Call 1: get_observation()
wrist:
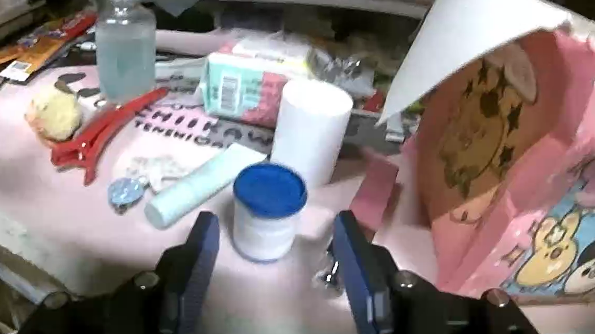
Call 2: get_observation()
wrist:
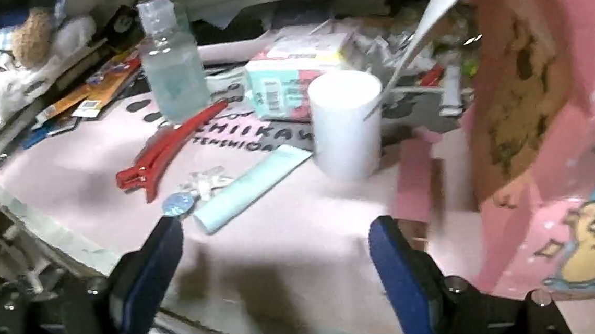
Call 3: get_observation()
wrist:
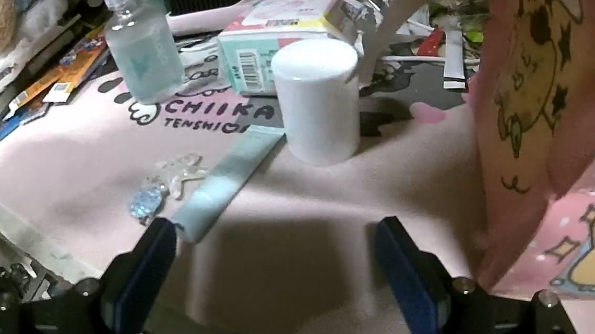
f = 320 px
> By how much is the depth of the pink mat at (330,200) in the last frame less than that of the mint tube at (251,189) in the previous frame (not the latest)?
1.3 inches
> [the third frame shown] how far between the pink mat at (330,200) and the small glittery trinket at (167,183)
3.4 inches
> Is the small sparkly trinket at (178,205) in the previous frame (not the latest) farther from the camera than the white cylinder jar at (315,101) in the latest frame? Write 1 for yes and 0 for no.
1
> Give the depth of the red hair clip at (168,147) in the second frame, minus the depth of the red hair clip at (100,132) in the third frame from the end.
1.9 inches
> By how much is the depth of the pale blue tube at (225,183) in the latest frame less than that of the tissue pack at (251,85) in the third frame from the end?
2.3 inches
